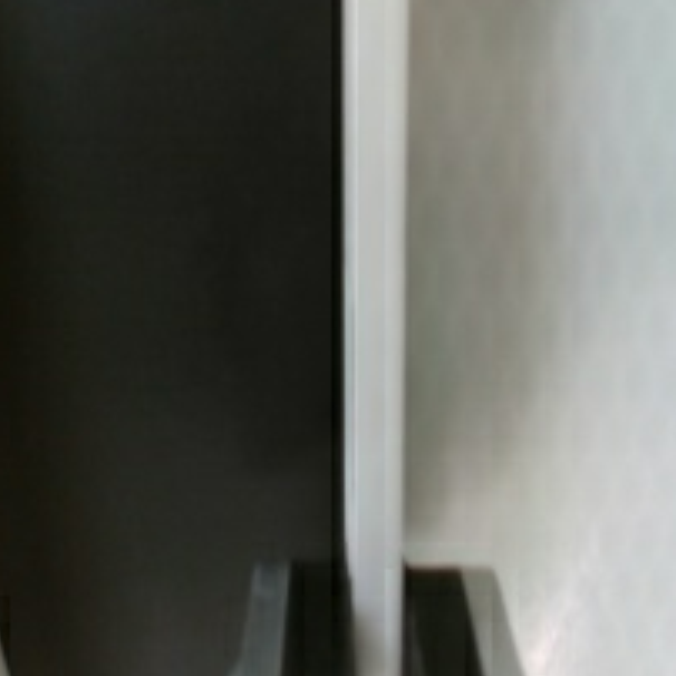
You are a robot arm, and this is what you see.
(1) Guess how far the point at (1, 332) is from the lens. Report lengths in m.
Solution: 0.112 metres
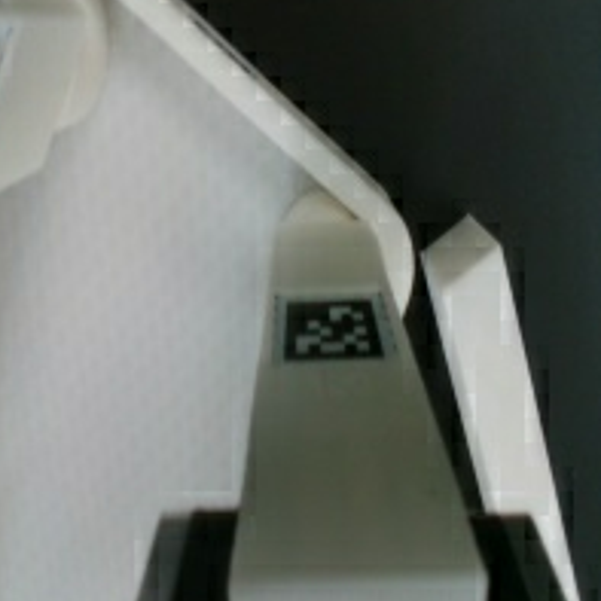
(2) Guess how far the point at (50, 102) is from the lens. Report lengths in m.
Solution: 0.139 metres
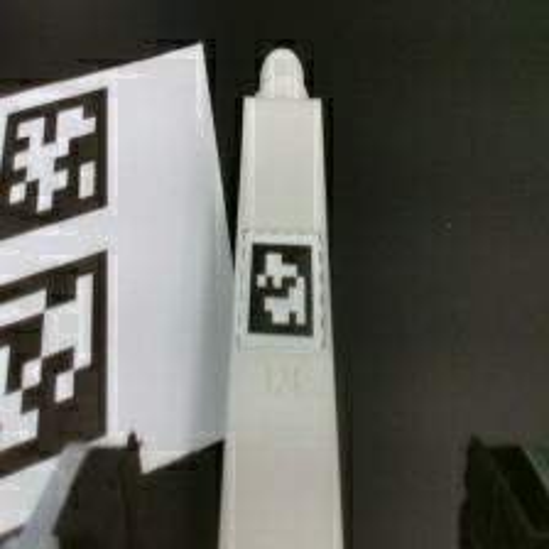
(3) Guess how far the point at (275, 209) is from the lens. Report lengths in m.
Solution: 0.134 metres
